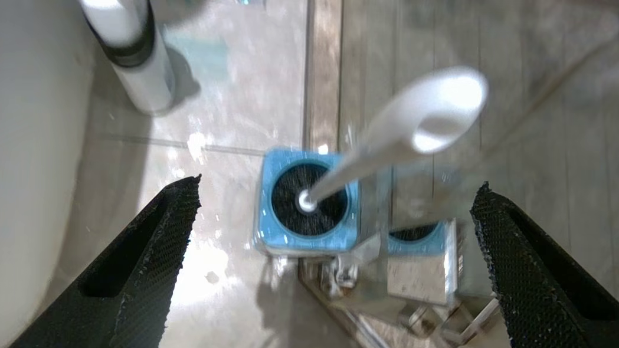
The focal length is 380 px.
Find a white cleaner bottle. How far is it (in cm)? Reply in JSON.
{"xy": [121, 18], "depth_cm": 34.0}
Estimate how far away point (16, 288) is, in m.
0.417
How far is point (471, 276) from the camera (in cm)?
21.2
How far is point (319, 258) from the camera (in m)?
0.505
